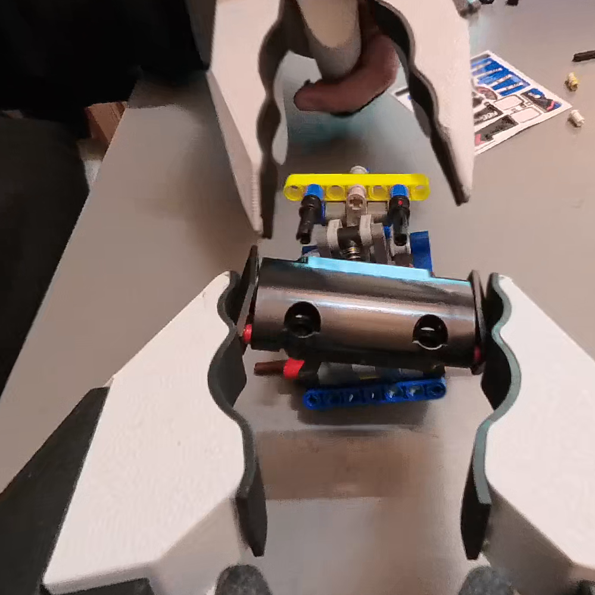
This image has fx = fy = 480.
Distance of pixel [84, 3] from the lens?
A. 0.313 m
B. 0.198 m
A

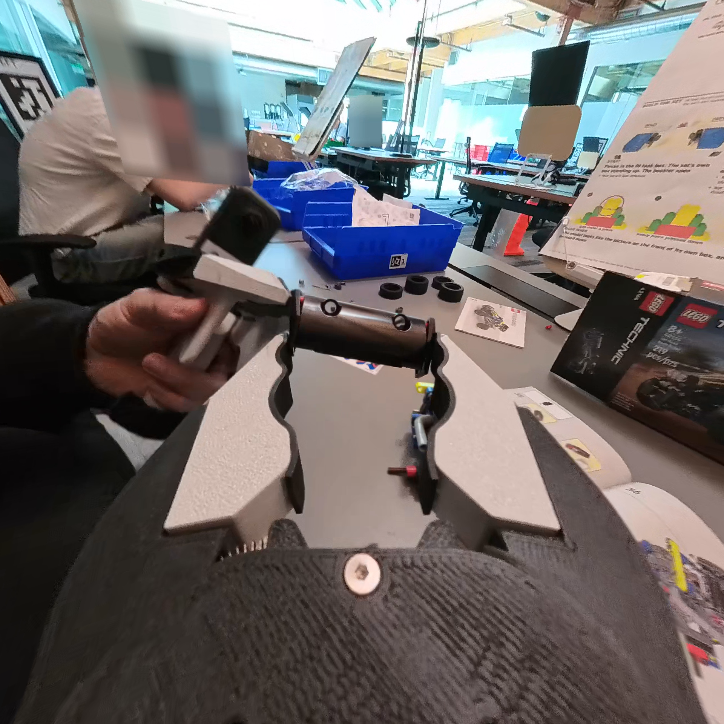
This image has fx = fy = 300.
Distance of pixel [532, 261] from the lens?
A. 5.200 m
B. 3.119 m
B

